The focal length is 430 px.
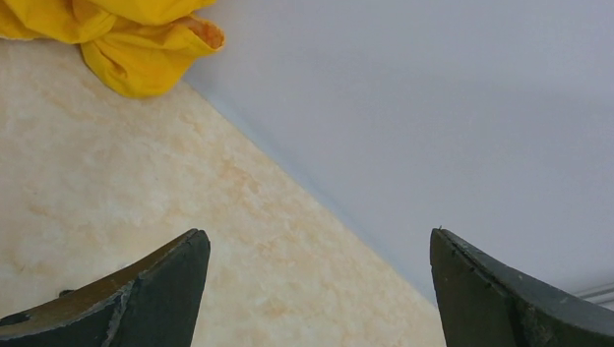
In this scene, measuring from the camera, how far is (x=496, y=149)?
679 millimetres

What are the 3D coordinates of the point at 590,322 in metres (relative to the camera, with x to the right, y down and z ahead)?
(0.048, 0.025, 0.070)

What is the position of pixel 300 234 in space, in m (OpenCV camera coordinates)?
(-0.010, 0.103, 0.714)

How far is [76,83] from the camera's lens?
51.3 centimetres

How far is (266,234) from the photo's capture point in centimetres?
65.1

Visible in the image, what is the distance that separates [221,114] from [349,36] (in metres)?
0.240

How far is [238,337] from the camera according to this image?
1.733 feet

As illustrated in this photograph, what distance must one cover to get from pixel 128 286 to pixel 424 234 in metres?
0.799

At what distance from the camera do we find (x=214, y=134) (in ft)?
2.166

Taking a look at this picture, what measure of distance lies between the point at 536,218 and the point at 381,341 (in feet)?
1.192

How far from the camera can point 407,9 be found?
557 millimetres

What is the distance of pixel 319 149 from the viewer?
0.736 meters

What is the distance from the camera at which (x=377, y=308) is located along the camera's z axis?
2.600 ft

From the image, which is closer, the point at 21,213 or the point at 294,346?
the point at 21,213

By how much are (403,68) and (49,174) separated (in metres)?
0.464

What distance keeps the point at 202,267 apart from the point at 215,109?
57.3 centimetres

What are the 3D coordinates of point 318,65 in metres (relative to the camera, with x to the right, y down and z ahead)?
(0.017, -0.159, 0.630)

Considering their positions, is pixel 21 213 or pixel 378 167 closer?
pixel 21 213

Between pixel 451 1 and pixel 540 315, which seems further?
pixel 451 1

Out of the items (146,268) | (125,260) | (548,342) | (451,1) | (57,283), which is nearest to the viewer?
(548,342)

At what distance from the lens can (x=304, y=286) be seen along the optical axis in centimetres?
66.6

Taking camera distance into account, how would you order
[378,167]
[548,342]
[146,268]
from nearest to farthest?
[548,342] < [146,268] < [378,167]

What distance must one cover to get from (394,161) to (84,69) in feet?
1.575
